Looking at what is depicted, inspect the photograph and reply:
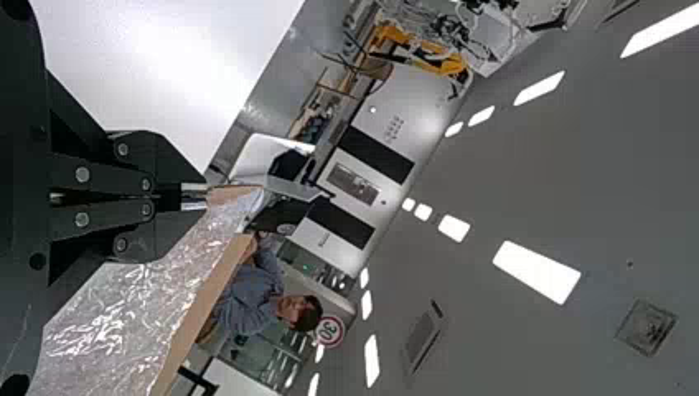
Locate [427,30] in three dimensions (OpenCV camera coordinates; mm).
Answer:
(860, -1842, 3944)

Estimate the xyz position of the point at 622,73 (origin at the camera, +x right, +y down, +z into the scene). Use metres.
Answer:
(2.508, -1.134, 3.257)

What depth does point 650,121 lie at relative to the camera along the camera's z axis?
8.506 feet

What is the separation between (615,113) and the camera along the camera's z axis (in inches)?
119.08

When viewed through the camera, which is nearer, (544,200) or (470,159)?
(544,200)

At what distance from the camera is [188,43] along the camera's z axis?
0.381 meters

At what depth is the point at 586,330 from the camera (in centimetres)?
214.9

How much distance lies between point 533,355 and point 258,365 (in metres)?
9.358

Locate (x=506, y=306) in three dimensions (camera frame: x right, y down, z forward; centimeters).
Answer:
(132.7, 93.2, 301.0)

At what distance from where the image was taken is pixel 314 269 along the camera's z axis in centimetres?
964.8

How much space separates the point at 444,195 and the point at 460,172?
51.0 centimetres

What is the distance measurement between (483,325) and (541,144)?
2.165 m

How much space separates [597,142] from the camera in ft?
10.015

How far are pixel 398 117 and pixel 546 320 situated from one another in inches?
287.62

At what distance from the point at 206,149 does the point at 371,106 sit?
355.42 inches

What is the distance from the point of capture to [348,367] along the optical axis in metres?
6.238

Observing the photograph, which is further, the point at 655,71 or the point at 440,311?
the point at 440,311

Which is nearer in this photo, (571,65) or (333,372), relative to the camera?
(571,65)

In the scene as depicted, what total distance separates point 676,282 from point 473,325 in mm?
1771

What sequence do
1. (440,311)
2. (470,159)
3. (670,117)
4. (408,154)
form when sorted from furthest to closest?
(408,154) → (470,159) → (440,311) → (670,117)

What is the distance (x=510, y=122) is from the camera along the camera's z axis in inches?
208.77

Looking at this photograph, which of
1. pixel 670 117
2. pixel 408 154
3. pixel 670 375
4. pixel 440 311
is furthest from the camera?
pixel 408 154

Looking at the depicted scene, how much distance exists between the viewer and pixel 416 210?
7839 millimetres
